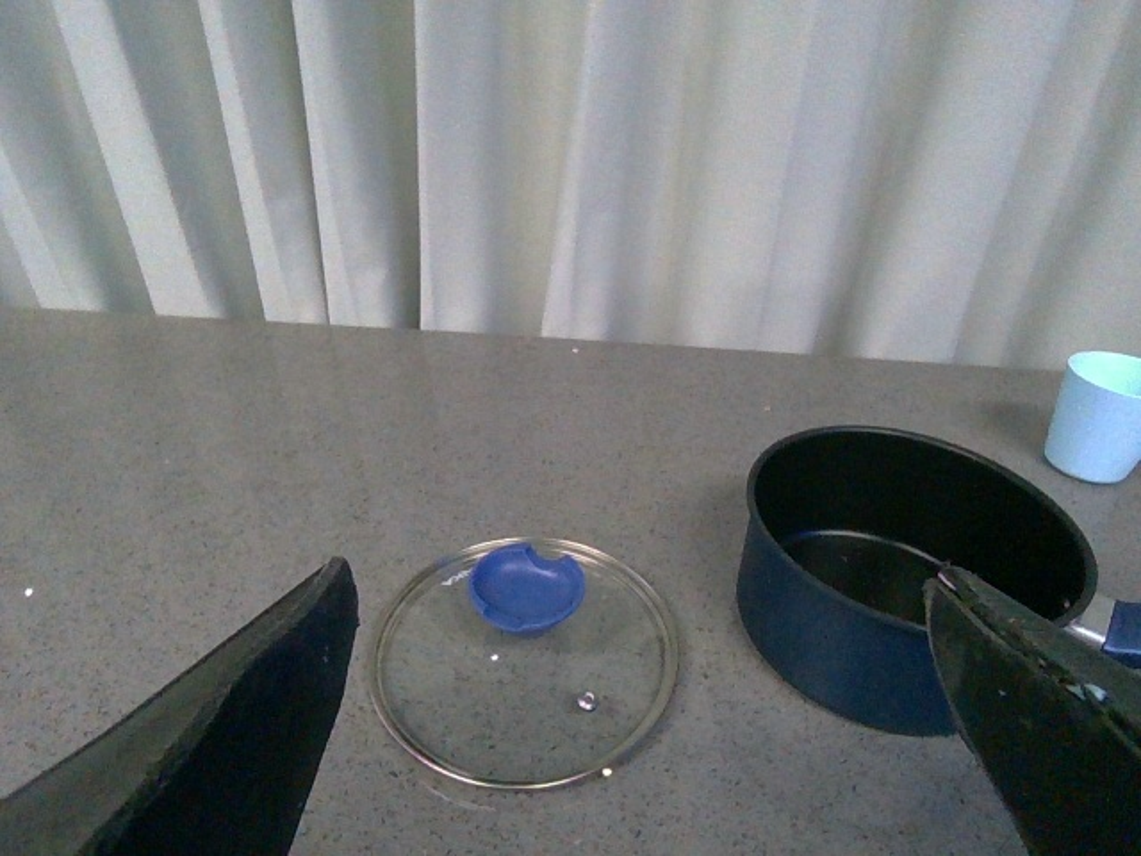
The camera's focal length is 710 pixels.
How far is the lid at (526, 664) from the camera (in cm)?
38.1
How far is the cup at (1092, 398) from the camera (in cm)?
56.6
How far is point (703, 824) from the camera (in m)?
0.314
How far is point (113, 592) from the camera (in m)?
0.428
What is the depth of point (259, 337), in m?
0.746
